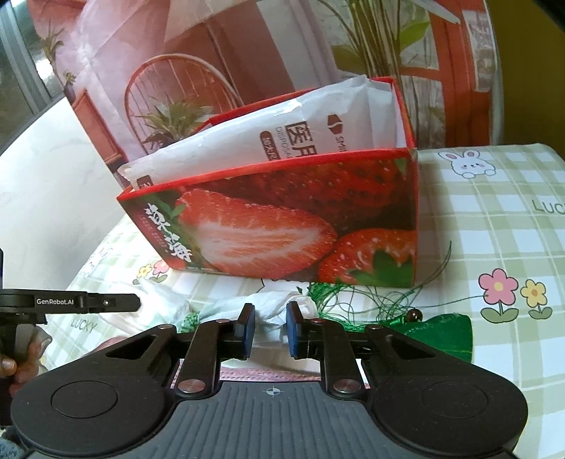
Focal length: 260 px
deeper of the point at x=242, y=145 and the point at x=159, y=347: the point at x=242, y=145
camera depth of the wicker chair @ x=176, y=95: 518 mm
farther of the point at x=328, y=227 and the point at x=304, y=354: the point at x=328, y=227
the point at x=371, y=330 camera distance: 86 mm
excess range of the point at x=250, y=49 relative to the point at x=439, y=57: 109 mm
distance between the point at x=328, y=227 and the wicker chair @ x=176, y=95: 541 mm
